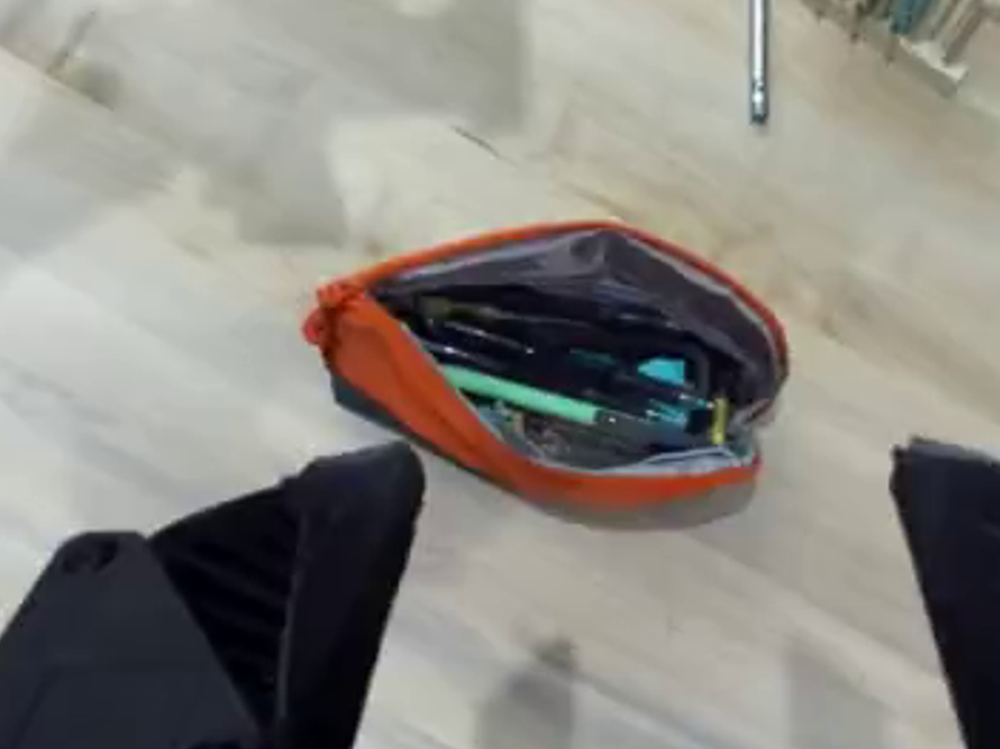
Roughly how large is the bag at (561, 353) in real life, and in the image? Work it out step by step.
True span ≈ 20.9 cm
Endpoints: (361, 274), (752, 430)
Span in the image = √((752 − 361)² + (430 − 274)²) = 421 px
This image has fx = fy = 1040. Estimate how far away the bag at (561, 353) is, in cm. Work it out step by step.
Depth = focal length × true span / span in the image = 1040 × 20.9 / 421 = 51.6 cm
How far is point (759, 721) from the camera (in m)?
0.52
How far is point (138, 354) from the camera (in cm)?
52.4
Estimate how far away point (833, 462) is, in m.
0.56
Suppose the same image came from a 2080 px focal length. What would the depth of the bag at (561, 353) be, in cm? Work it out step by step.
Depth = focal length × true span / span in the image = 2080 × 20.9 / 421 = 103.3 cm
